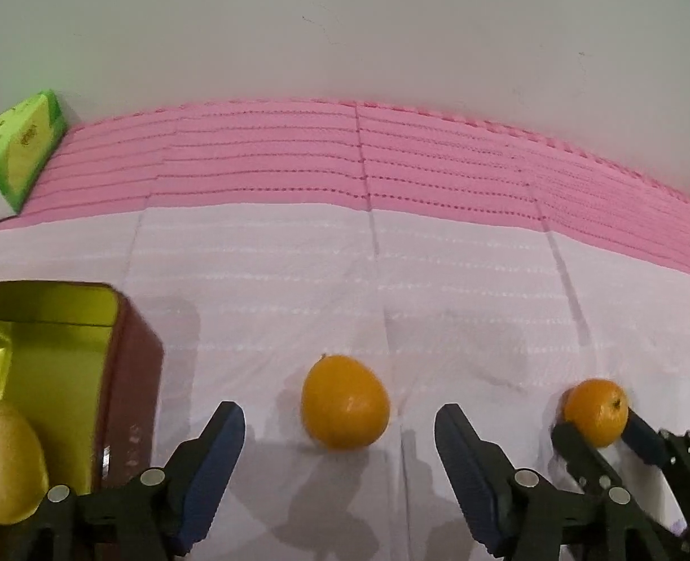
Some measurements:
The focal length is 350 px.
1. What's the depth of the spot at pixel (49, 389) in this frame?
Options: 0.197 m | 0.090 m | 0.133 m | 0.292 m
0.133 m
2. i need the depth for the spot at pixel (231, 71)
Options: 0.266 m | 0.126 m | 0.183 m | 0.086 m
0.266 m
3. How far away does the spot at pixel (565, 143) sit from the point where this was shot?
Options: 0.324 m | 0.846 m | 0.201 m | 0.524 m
0.324 m
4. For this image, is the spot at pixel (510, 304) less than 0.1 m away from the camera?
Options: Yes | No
No
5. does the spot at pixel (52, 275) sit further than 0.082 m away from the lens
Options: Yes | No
Yes
